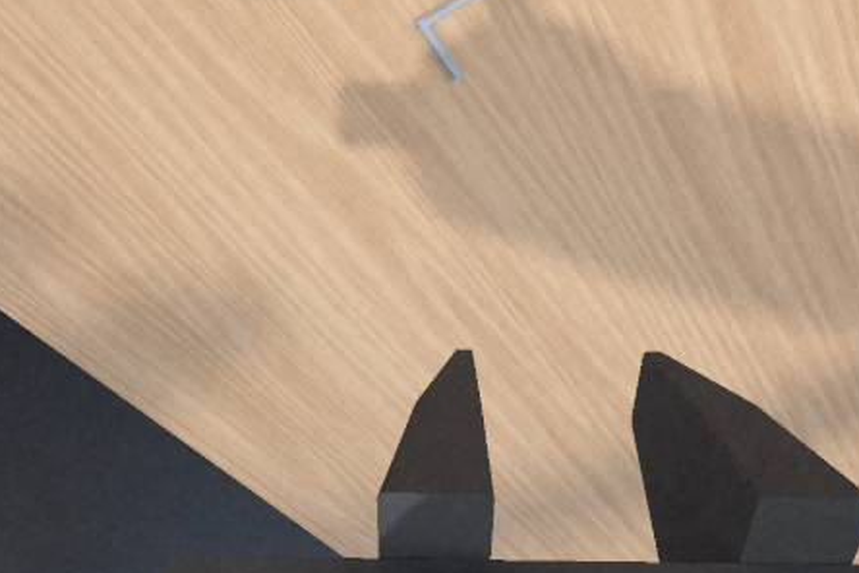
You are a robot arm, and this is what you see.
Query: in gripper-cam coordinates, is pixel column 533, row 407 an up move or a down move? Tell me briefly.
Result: Down in the wrist-cam view.
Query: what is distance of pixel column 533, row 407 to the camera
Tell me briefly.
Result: Around 465 millimetres.
